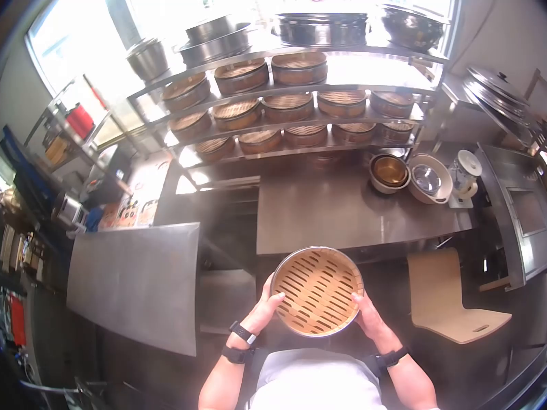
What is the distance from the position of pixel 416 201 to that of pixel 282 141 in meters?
0.72

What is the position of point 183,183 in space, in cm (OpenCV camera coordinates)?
(-54.6, -12.8, 118.3)

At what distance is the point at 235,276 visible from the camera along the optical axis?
1.72 metres

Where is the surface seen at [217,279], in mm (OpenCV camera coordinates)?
(-480, 619, 1647)

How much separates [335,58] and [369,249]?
101.5 centimetres

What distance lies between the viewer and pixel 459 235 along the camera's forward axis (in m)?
1.05

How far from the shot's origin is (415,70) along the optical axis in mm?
667

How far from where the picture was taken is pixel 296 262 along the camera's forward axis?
49.2 centimetres

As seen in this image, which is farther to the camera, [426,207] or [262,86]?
[426,207]

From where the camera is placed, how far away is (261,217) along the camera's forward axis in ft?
4.83

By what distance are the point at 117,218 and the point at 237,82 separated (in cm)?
114.3

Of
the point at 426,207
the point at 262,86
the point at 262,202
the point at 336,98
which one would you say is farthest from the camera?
the point at 262,202

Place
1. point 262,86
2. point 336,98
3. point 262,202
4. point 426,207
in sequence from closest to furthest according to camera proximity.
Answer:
point 262,86 < point 336,98 < point 426,207 < point 262,202

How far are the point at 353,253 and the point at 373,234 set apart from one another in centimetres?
109.6

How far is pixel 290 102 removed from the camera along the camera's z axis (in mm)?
793

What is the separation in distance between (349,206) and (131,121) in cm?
170.8

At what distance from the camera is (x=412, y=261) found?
918 mm

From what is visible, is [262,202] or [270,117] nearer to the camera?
[270,117]

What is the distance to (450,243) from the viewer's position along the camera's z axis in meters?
1.14

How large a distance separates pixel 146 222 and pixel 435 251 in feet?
5.52

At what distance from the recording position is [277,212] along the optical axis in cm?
148.9

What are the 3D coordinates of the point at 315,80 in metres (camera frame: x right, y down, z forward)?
(0.142, -0.441, 0.635)
